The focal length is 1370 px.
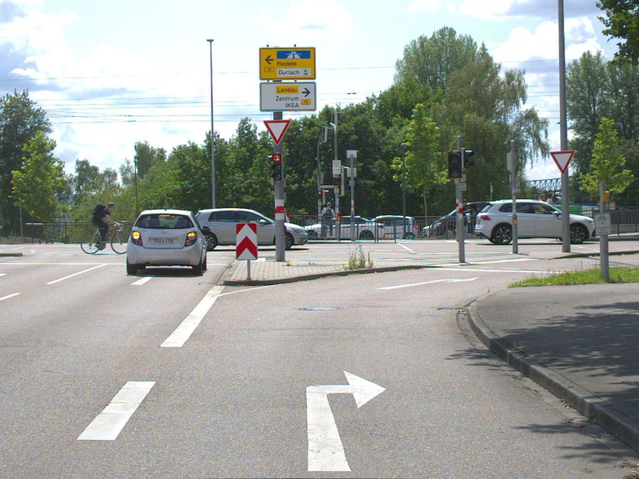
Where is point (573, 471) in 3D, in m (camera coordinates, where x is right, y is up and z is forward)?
(1.51, -1.37, 8.18)

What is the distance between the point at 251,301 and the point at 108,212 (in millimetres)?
23073

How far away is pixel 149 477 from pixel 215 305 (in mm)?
13865

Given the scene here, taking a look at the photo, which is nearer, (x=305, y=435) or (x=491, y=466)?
(x=491, y=466)

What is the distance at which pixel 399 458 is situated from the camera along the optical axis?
8379 mm

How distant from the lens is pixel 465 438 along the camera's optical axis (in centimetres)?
920

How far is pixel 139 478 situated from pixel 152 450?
2.80ft

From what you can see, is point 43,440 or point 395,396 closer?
point 43,440

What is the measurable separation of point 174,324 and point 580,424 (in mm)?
8898

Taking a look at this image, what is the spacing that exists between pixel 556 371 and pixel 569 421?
215cm

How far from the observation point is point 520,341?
14718 mm

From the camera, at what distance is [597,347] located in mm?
13565

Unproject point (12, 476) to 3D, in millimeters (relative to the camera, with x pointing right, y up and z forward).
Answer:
(-1721, -1325, 7663)

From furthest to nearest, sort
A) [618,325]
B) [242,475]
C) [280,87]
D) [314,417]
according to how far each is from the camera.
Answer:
[280,87] → [618,325] → [314,417] → [242,475]

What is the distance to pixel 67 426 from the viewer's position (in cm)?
953

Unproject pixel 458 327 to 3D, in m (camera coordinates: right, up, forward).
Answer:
(1.77, -1.11, 17.38)

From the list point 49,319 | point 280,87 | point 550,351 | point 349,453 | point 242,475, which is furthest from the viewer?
point 280,87

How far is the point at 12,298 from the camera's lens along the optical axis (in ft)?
73.5

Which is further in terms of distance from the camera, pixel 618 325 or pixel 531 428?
pixel 618 325

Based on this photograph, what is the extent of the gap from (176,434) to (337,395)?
2343 mm

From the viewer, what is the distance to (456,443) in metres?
9.04

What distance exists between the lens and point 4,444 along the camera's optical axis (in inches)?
343

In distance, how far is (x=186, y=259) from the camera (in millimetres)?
30854
